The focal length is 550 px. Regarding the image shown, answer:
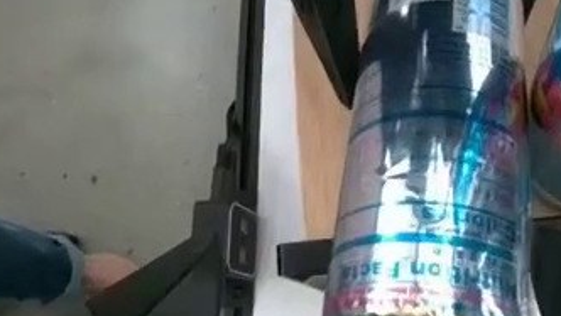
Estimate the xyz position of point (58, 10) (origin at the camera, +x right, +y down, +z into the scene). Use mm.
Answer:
(-605, -403, 1557)

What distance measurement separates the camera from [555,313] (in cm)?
9.4

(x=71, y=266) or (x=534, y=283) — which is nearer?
(x=534, y=283)

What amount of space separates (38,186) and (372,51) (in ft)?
4.637

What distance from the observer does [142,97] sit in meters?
1.408

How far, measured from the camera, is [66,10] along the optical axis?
1549mm

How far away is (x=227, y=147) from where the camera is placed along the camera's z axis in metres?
0.375

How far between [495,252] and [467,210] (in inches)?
0.44

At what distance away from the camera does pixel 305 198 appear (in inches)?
8.91

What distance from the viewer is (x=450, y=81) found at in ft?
0.441

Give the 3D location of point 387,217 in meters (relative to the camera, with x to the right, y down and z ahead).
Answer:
(0.025, 0.014, 0.124)

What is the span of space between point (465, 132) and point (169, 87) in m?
1.315

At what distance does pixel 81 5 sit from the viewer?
1.541 m

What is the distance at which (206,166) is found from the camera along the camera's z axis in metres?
1.306

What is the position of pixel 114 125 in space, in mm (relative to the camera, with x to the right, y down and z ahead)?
(-413, -80, 1408)

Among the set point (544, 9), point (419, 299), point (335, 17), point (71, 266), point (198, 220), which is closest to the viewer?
point (419, 299)

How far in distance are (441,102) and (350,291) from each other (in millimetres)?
51

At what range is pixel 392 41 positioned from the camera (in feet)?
0.490

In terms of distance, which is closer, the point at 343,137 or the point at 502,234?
the point at 502,234

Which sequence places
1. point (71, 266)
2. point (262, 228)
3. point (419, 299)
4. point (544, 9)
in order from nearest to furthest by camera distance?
point (419, 299) → point (544, 9) → point (262, 228) → point (71, 266)

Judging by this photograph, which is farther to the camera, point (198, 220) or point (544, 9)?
point (198, 220)

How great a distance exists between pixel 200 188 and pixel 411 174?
1.192m

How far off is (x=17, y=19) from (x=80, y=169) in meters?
0.514
